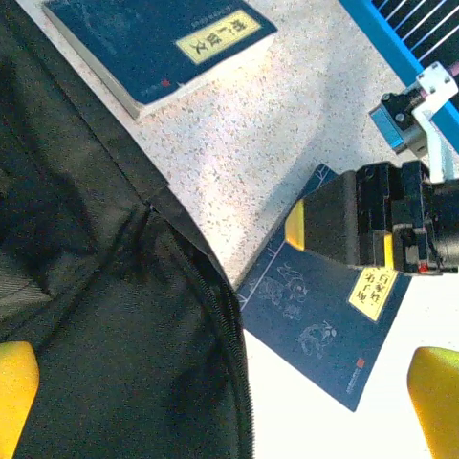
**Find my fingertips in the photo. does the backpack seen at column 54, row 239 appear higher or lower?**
The backpack seen at column 54, row 239 is higher in the photo.

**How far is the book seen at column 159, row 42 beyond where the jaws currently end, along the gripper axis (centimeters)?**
The forward offset of the book seen at column 159, row 42 from the gripper's fingertips along the gripper's pointing direction is 31.0 centimeters.

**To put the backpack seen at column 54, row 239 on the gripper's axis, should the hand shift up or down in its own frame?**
For pointing at the backpack seen at column 54, row 239, the required vertical shift in the tool frame is down.

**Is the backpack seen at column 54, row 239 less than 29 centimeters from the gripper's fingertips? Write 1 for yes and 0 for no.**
1

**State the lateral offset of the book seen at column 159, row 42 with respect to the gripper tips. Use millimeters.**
Measured sideways from the fingers, the position of the book seen at column 159, row 42 is 59 millimeters to the left.

